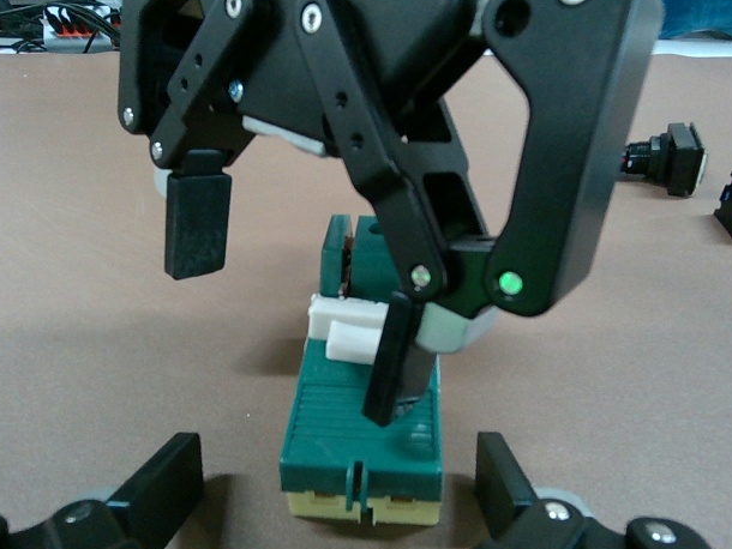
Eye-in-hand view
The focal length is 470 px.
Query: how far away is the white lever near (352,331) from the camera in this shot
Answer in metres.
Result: around 0.136m
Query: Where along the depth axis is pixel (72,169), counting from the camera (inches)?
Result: around 13.4in
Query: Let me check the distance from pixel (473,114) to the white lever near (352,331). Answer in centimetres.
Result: around 36.3cm
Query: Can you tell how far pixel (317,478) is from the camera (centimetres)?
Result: around 12.1cm
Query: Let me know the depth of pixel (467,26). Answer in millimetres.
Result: around 91mm
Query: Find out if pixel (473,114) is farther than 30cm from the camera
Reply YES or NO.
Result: YES
